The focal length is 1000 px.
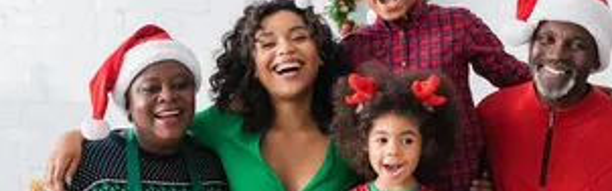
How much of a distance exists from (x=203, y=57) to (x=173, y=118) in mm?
2356

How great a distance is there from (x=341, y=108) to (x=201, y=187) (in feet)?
1.29

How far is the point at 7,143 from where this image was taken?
480cm

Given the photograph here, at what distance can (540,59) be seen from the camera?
246 centimetres

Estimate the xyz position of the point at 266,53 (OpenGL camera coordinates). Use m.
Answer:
(-0.10, 0.11, -2.55)

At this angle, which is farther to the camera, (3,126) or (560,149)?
(3,126)

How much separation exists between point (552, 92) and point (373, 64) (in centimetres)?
47

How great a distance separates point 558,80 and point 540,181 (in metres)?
0.26

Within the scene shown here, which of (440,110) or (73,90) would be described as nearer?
(440,110)

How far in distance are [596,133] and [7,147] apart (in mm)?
3176

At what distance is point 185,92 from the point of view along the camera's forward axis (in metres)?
2.51

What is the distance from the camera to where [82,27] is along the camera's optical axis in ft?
15.6

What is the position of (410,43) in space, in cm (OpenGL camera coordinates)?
(29, 15, -281)

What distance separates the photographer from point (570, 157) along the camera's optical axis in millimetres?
2448

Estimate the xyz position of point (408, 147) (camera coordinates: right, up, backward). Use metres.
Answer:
(0.24, -0.12, -2.34)

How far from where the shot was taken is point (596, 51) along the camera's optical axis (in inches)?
98.8

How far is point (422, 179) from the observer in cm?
260

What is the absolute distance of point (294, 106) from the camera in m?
2.59

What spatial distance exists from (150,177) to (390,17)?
813 millimetres

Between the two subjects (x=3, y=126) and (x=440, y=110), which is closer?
(x=440, y=110)

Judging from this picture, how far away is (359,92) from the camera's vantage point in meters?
2.35
